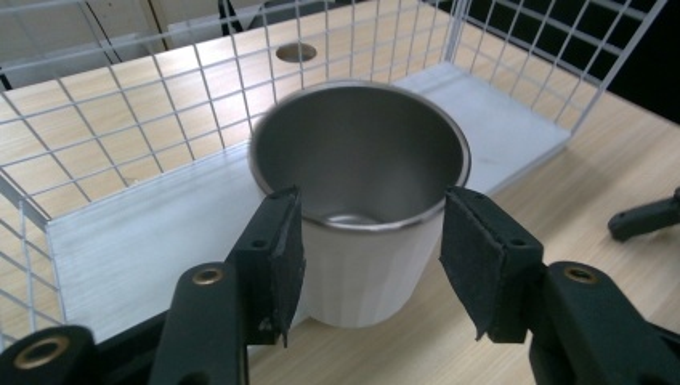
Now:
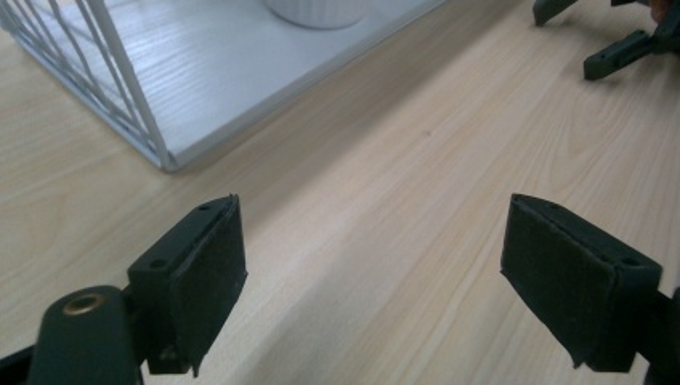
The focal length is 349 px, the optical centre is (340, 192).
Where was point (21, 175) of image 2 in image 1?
out of view
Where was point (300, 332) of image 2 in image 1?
out of view
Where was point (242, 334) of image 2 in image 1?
out of view
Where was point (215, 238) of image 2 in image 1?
on the gripper
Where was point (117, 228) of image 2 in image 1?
out of view
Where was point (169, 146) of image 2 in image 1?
out of view
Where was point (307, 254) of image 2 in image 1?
out of view
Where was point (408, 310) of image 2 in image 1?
out of view
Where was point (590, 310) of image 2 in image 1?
on the gripper
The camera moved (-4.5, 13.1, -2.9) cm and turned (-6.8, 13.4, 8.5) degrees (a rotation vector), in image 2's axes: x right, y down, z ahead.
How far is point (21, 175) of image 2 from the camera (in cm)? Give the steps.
Match in image 1: out of view, so can't triangulate
Depth by eye ≈ 16.8 cm
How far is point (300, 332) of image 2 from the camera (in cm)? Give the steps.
Match in image 1: out of view, so can't triangulate
Depth by eye ≈ 14.2 cm
